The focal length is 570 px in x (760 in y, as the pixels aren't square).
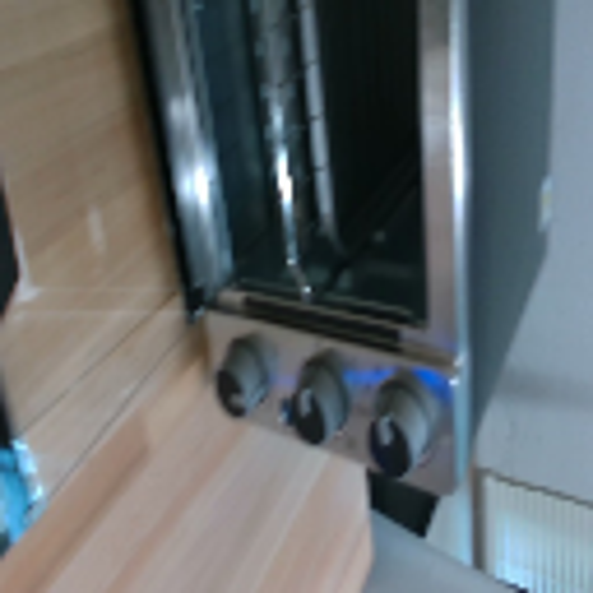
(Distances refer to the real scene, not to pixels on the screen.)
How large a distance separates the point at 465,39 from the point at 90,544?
0.33 m

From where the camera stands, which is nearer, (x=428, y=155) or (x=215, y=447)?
(x=428, y=155)

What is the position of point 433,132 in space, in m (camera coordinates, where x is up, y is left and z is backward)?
(0.066, -0.073, -0.308)

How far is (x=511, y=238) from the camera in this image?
0.42 meters

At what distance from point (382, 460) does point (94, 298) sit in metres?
0.20

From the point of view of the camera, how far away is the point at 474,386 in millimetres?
368

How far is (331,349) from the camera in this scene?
391 millimetres

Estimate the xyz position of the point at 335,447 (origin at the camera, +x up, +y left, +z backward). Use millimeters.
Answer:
(-82, -28, -414)

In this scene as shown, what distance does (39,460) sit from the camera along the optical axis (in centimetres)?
35.2

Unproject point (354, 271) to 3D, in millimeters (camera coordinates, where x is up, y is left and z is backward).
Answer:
(13, -42, -416)

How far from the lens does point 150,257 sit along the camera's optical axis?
1.373 feet

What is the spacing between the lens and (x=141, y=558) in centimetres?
43.3

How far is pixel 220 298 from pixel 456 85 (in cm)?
21.9

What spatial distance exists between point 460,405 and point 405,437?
41mm

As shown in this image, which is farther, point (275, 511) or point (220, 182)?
point (275, 511)

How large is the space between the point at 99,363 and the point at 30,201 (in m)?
0.09

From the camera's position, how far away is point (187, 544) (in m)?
0.48

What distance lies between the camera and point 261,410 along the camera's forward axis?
44.8 cm

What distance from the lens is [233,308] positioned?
439mm
